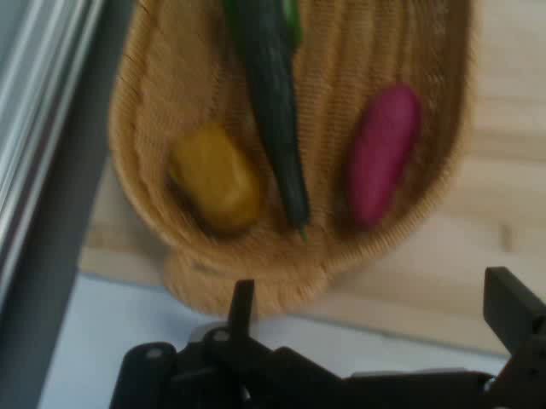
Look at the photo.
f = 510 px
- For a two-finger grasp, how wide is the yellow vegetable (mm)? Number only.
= 54
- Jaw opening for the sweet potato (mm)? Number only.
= 40
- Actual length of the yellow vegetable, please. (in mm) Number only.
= 84
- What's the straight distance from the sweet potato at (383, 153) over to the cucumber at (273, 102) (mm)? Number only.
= 85
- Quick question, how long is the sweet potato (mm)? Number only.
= 105
